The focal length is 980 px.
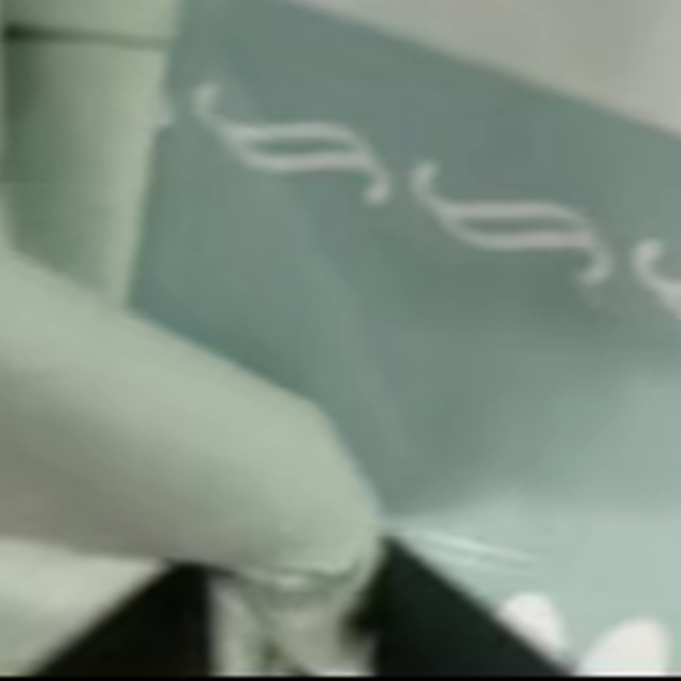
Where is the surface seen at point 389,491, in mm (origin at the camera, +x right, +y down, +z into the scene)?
(9, 27, 173)

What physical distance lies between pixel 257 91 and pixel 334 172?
17mm

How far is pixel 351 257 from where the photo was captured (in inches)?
6.24

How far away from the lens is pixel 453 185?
153 millimetres

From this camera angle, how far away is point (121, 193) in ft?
0.512

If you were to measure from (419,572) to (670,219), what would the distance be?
0.237ft

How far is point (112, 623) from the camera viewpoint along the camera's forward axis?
0.477 ft

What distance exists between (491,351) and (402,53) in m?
0.049

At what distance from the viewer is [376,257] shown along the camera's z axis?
0.518ft

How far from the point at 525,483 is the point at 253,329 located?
2.09 inches

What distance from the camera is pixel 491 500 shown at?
0.169 metres

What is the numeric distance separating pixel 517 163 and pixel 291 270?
3.9cm

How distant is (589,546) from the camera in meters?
0.171

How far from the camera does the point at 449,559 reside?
0.176 m

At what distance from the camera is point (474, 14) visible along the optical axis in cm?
14.7

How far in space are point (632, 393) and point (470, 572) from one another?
43 millimetres

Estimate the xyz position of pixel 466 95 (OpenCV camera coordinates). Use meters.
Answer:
(0.019, -0.037, 0.151)

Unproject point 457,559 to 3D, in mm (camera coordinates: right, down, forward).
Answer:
(21, 39, 175)
